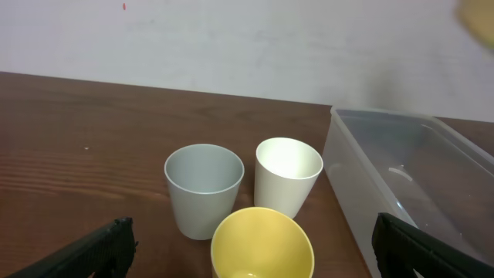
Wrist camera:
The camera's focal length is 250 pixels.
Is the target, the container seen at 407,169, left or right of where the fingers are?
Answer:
right
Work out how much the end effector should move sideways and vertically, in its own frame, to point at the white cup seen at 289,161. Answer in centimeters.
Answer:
right: 5.1 cm and down: 9.4 cm
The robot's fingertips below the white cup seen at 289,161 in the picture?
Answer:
yes
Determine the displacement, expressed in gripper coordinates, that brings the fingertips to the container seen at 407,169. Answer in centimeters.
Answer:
right: 27.0 cm, down: 16.1 cm and forward: 29.0 cm
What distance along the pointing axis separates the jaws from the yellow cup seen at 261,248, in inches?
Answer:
approx. 3.5 in
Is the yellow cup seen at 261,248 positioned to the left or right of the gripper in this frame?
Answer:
right
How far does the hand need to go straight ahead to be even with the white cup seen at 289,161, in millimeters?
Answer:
approx. 206 mm
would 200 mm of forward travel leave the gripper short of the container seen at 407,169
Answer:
yes
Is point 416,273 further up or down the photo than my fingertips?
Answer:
down
